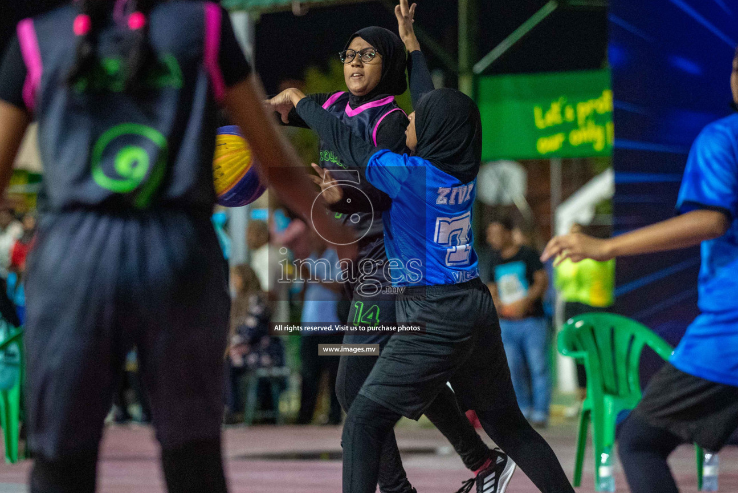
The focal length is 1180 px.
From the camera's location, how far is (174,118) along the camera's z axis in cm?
285

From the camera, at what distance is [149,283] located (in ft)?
9.19

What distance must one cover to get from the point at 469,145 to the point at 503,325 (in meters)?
8.04

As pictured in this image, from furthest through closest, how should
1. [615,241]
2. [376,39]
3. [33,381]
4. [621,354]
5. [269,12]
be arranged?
1. [269,12]
2. [621,354]
3. [376,39]
4. [615,241]
5. [33,381]

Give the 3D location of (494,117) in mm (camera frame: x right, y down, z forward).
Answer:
(1298, -1331, 12285)

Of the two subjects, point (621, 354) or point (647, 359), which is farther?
point (647, 359)

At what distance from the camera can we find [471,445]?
5429 millimetres

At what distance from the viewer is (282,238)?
37.6ft

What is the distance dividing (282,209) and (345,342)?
6715 mm

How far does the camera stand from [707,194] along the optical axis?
11.6 ft

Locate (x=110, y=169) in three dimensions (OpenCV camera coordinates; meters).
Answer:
(-0.62, -0.18, 2.81)

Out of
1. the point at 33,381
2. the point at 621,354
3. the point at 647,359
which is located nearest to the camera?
the point at 33,381

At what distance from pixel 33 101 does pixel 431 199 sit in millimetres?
2051

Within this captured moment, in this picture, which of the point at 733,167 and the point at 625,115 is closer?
the point at 733,167

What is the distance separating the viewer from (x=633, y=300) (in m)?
10.4

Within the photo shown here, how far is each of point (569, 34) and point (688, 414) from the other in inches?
491

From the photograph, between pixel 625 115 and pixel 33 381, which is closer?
pixel 33 381

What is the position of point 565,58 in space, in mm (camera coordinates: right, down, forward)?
(2658, -2546, 16115)

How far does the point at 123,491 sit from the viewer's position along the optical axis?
759 cm

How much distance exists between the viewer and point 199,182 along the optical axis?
2.90 meters

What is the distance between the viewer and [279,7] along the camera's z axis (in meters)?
12.7

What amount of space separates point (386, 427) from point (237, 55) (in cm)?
206

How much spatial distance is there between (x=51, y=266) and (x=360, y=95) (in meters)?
2.52
